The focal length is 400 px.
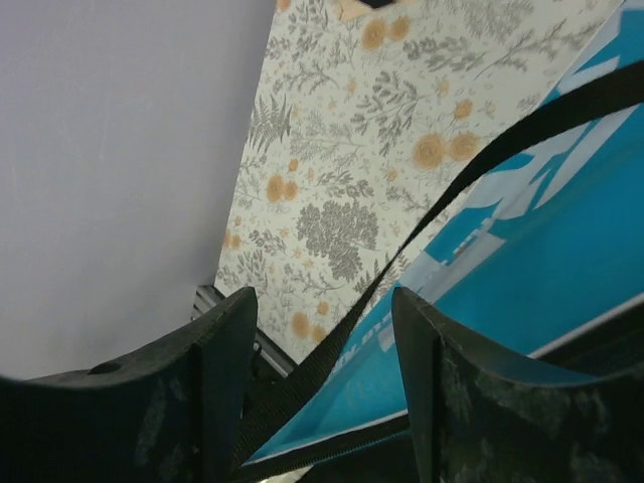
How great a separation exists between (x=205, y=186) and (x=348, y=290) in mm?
382

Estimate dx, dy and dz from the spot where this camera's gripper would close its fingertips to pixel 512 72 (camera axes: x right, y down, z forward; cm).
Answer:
(17.9, -18.3, 22.1)

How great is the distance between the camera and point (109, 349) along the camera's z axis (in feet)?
2.412

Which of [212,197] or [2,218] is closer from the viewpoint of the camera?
[2,218]

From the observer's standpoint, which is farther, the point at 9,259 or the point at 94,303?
the point at 94,303

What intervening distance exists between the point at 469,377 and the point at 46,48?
67.1 centimetres

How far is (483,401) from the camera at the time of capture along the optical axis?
2.52 inches

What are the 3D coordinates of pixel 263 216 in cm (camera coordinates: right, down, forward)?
(-10.5, -4.8, 65.7)

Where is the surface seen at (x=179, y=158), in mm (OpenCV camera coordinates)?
(-258, -154, 691)

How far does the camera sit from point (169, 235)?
730 mm

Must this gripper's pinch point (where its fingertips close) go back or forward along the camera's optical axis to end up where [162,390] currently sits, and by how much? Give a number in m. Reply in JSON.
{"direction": "back", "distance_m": 0.082}

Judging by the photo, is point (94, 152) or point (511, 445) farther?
point (94, 152)

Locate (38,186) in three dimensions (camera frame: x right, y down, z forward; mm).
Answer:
(-422, -87, 573)

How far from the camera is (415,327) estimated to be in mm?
114

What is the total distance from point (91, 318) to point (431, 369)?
2.452ft

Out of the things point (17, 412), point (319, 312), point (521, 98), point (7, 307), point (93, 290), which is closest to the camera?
point (17, 412)

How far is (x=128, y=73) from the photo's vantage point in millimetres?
595

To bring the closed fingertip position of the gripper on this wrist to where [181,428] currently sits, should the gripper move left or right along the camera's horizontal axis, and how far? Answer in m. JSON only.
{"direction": "left", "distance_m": 0.026}

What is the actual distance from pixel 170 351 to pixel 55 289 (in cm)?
68.6

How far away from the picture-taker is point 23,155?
548mm

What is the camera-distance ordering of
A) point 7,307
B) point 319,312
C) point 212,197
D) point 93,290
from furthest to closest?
point 212,197
point 93,290
point 7,307
point 319,312

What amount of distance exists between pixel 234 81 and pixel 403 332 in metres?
0.686

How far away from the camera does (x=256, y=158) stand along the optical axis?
0.677 m

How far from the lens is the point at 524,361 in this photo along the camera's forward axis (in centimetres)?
7.8

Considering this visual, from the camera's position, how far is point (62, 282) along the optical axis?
2.100 ft

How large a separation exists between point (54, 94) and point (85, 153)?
88 millimetres

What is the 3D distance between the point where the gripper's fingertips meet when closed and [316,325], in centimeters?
41.7
